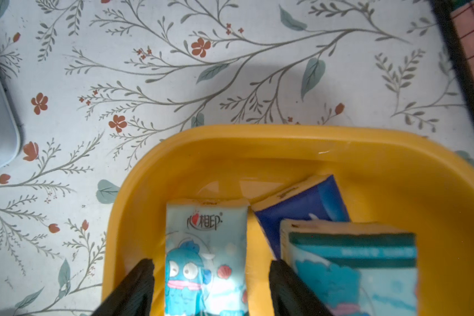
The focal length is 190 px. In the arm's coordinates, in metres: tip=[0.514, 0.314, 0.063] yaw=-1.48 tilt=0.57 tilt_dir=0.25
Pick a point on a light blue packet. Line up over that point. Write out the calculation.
Light blue packet: pixel (203, 235)
Going straight down, the gripper lands at: (216, 262)
Gap right in the picture ≈ -0.007 m
Gap up in the picture ≈ 0.014 m
Picture right, in the arm's axes = (cos(yaw), sin(yaw)) = (cos(-1.48), sin(-1.48)) = (0.091, -0.996)
Picture up, in the arm's axes = (-sin(yaw), cos(yaw)) = (0.996, 0.091)
Move = gap right × picture right + gap up × picture up = -0.007 × (0.091, -0.996) + 0.014 × (0.996, 0.091) = (0.013, 0.008) m
Goal = tip + move = (0.514, 0.314) + (0.013, 0.008) = (0.527, 0.322) m
Length of the move = √(0.013² + 0.008²) = 0.015 m
Lined up already (within 0.02 m)? 0.015 < 0.02, so yes
